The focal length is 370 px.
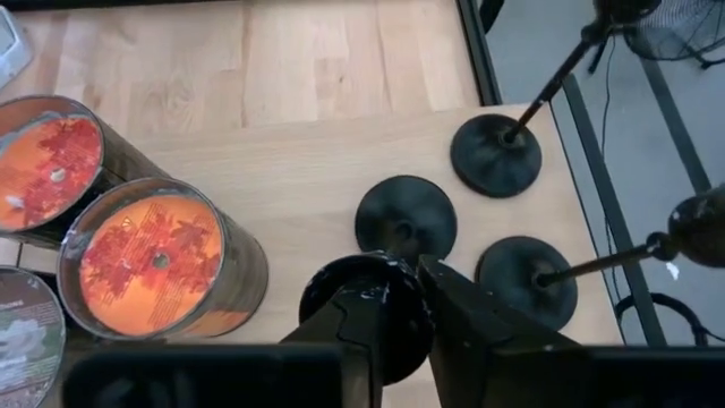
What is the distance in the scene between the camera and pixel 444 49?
1.621ft

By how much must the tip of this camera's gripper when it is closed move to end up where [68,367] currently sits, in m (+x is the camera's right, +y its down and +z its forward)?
(-0.136, 0.050, 0.045)

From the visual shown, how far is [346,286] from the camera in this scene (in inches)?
3.28

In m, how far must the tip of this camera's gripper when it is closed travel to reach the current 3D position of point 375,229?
0.142

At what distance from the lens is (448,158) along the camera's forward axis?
28.2cm

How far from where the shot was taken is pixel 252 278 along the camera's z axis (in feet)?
0.697

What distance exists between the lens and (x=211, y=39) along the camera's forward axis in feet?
1.605

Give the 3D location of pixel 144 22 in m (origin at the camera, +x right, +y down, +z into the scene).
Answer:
(-0.300, -0.251, 0.496)

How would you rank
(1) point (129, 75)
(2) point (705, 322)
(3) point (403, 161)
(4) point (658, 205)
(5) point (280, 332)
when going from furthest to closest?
(4) point (658, 205) → (2) point (705, 322) → (1) point (129, 75) → (3) point (403, 161) → (5) point (280, 332)

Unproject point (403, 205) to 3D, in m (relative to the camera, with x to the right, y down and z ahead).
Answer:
(0.027, -0.001, 0.257)

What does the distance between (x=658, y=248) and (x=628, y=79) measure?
1.798m

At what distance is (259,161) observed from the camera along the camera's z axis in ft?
0.910

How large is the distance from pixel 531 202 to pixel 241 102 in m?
0.359

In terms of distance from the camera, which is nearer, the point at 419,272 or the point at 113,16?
the point at 419,272

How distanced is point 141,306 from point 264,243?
96mm

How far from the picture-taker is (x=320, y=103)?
462 mm

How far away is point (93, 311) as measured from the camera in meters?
0.166

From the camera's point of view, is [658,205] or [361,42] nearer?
[361,42]

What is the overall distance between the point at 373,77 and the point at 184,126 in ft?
0.800

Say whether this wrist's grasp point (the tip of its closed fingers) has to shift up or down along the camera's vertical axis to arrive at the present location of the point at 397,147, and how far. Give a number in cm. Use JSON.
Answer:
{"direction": "up", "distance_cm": 6.4}

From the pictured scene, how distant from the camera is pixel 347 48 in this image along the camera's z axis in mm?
491

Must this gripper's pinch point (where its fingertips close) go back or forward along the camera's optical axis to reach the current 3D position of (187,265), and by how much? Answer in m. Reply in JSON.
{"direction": "forward", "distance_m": 0.072}

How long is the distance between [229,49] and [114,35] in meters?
0.156

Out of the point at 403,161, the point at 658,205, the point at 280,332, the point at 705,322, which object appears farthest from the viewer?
the point at 658,205

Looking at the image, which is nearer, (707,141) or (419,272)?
(419,272)

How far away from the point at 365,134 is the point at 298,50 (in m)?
0.266

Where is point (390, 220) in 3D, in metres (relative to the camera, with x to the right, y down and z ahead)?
(0.018, 0.010, 0.252)
